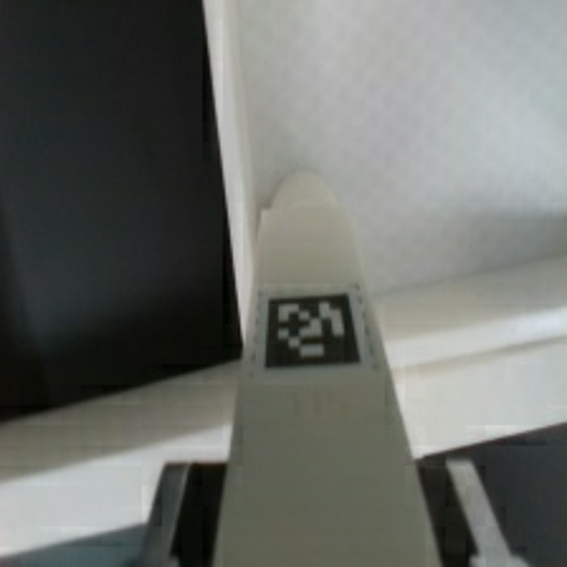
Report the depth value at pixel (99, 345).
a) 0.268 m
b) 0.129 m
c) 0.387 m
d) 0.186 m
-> d) 0.186 m
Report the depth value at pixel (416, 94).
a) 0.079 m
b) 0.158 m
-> b) 0.158 m
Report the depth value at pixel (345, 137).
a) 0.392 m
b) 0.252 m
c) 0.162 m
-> c) 0.162 m
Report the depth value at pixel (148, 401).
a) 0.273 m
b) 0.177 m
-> b) 0.177 m
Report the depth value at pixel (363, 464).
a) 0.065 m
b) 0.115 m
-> a) 0.065 m
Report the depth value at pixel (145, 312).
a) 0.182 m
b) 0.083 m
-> a) 0.182 m
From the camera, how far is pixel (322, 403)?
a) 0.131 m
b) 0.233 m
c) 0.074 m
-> c) 0.074 m
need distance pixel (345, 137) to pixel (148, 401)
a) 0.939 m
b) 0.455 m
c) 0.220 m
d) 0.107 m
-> d) 0.107 m
